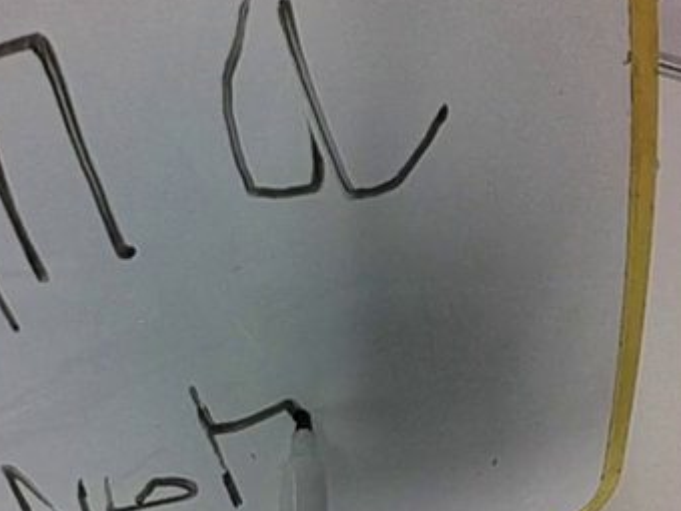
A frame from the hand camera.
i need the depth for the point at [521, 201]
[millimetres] approximately 121 mm
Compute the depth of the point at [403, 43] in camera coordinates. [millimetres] approximately 101 mm
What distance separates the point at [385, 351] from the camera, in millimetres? approximately 131 mm
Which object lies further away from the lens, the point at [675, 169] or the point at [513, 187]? the point at [675, 169]
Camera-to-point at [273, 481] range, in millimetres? approximately 141 mm
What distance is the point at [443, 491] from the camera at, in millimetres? approximately 159 mm
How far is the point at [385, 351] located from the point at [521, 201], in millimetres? approximately 38 mm
